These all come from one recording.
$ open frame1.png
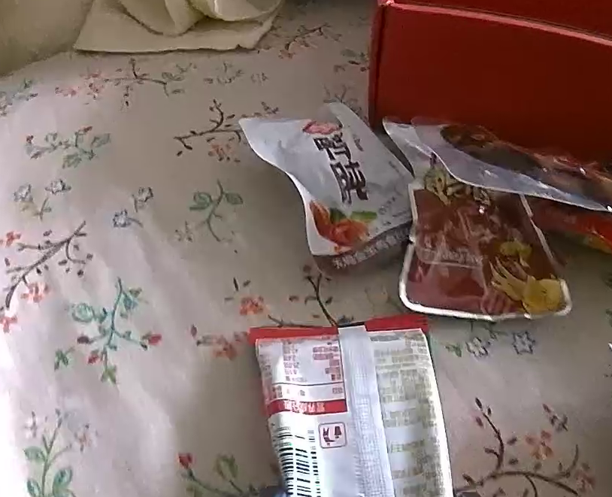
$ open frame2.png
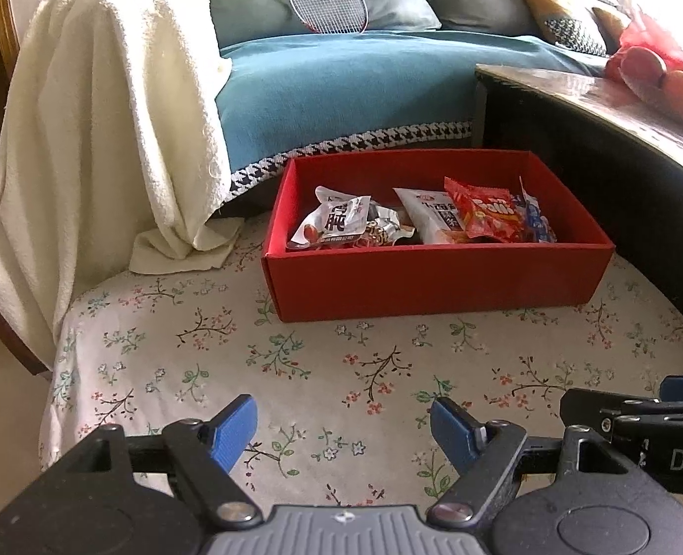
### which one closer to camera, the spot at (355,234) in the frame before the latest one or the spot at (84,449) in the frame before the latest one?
the spot at (84,449) in the frame before the latest one

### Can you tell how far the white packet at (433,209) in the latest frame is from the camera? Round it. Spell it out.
thirty-five centimetres

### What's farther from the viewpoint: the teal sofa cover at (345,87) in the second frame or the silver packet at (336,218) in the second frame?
the teal sofa cover

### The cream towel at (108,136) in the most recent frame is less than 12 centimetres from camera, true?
no

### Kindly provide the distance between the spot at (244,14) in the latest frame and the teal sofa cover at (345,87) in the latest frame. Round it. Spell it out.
fifty-six centimetres

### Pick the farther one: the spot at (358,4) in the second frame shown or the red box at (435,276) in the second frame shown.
the spot at (358,4) in the second frame shown

